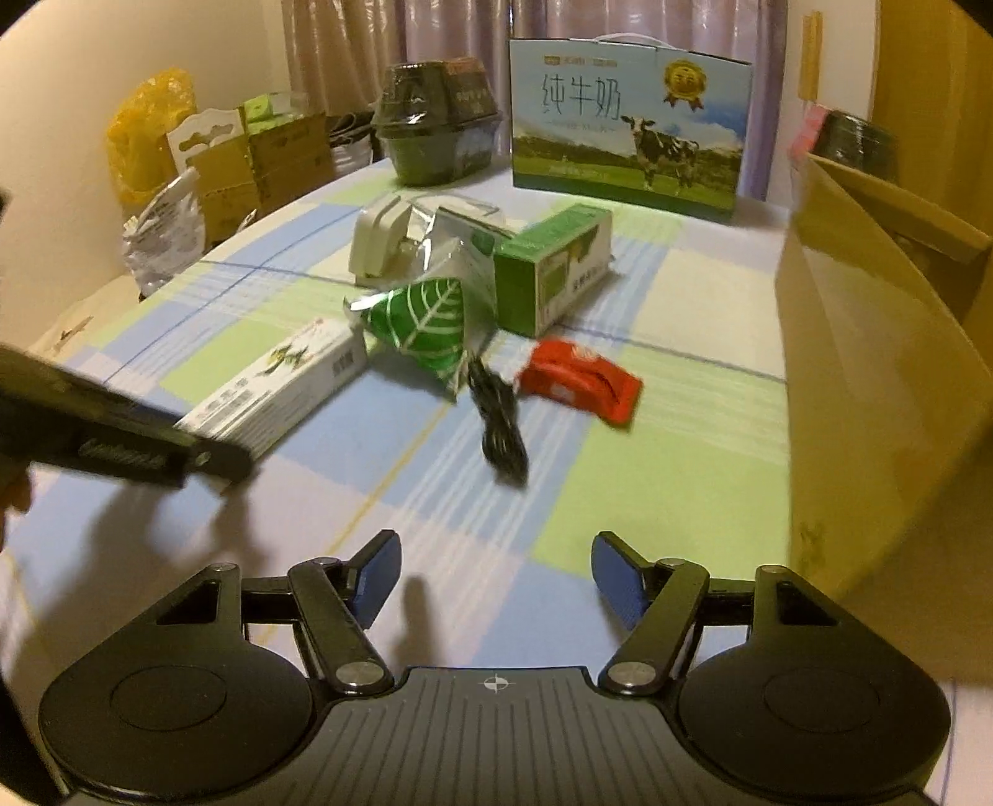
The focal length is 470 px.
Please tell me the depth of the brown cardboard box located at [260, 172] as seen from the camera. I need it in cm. The depth is 96.6cm.
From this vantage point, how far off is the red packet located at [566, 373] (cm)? Approximately 24.1cm.
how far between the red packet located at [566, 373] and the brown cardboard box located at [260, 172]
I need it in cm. About 117.1cm apart.
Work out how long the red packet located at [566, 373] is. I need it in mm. It's 62mm long.
